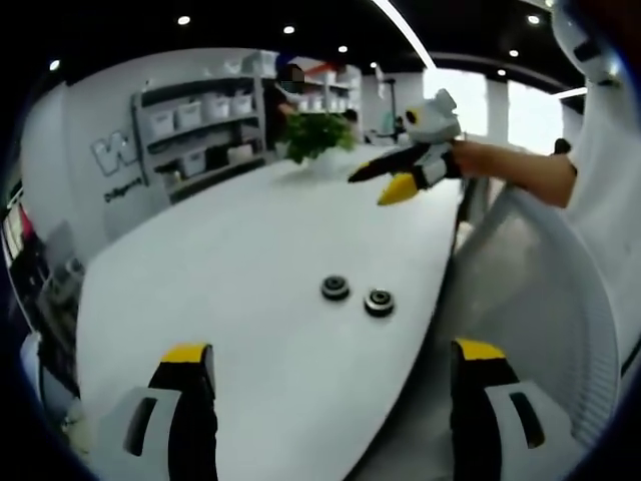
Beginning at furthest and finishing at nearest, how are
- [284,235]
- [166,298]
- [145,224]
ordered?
[145,224] → [284,235] → [166,298]

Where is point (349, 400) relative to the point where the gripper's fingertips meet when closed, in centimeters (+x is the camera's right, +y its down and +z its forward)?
(1.9, 10.6, 6.9)

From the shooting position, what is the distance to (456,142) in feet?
0.784

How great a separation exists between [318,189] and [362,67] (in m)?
5.087

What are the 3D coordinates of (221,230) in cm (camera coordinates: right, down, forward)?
(-30.2, -4.5, 55.5)

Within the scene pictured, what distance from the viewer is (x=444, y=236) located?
0.429 m

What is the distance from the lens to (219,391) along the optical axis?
191 millimetres

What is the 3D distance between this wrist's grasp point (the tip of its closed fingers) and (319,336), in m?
0.157

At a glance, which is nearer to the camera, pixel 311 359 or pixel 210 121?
pixel 311 359

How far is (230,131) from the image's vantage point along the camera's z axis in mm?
2321

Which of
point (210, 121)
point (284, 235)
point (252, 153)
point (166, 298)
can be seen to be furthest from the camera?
point (252, 153)

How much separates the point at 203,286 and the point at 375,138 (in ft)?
7.119

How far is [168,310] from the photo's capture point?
30.5 cm

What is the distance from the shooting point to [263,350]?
24.6 centimetres

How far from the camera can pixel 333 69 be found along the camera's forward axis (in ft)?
10.270

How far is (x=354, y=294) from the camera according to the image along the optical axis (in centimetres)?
32.0

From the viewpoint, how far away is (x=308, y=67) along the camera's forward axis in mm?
2919

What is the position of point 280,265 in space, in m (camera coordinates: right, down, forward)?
(-0.089, 0.035, 0.400)

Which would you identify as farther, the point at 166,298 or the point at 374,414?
the point at 166,298

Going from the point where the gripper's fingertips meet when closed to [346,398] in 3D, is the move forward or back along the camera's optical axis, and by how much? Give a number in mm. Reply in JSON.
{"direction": "forward", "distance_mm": 72}

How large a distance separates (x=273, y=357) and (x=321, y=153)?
2.732 feet

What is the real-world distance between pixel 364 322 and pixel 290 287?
5.36 inches

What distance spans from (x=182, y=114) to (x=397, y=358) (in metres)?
2.350

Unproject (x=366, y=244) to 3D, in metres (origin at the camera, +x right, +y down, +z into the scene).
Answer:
(0.079, -0.005, 0.433)

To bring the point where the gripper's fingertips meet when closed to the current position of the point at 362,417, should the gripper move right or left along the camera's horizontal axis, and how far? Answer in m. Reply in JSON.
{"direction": "right", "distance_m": 0.032}

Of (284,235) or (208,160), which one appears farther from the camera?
(208,160)

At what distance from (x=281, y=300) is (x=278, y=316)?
3.2cm
